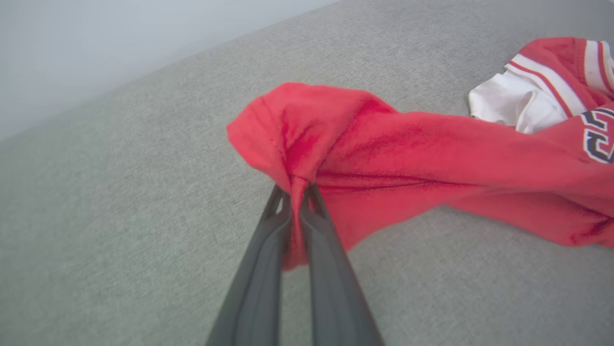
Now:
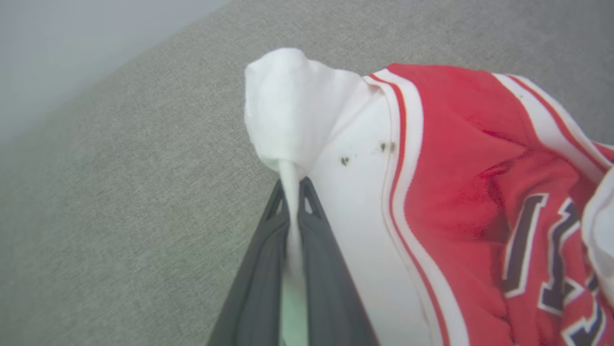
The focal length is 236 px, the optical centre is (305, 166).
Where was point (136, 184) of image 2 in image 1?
[192, 136]
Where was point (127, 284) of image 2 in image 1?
[177, 204]
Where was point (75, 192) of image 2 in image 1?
[140, 138]
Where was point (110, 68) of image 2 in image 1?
[164, 66]
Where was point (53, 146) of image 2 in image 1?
[124, 106]
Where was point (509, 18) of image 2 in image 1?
[493, 50]
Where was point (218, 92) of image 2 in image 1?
[263, 80]
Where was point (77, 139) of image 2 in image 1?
[146, 103]
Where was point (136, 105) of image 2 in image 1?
[197, 84]
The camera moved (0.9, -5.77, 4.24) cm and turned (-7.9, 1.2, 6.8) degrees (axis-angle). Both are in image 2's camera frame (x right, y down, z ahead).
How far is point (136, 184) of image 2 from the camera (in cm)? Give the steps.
Match in image 1: (192, 136)
Lens distortion: small
Without the rotation = (192, 136) rotated by (7.9, -1.2, -6.8) degrees = (178, 116)
Shift in y = 116 - 184 = -68 px
Pixels from centre = 116 - 166 = -50 px
Depth = (focal length * move down - pixels from centre * move ahead) / shift = (236 * (-5.77) - (-50) * 4.24) / (-68) = (-1361.72 - (-212)) / (-68) = -1149.72 / (-68) = 16.9 cm
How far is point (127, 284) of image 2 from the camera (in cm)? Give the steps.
Match in image 1: (177, 204)
Lens distortion: small
Without the rotation = (177, 204) rotated by (7.9, -1.2, -6.8) degrees = (176, 186)
Shift in y = 186 - 284 = -98 px
Pixels from centre = 186 - 166 = 20 px
Depth = (focal length * move down - pixels from centre * move ahead) / shift = (236 * (-5.77) - 20 * 4.24) / (-98) = (-1361.72 - 84.8) / (-98) = -1446.52 / (-98) = 14.8 cm
